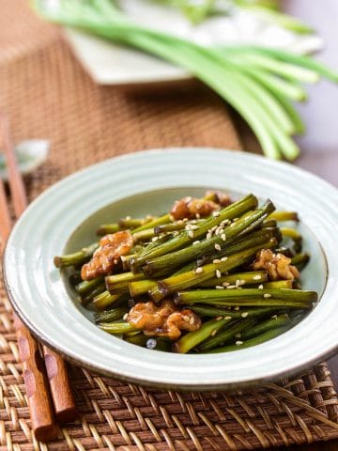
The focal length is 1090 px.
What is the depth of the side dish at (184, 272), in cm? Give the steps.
Opposite edges: (82, 305), (302, 237)
Actual size ≈ 13.2 cm
Apparent size = √((302 − 82)² + (305 − 237)²) = 230 px
Distance from the camera = focal length × actual size ÷ apparent size = 1090 × 13.2 ÷ 230 = 62.6 cm
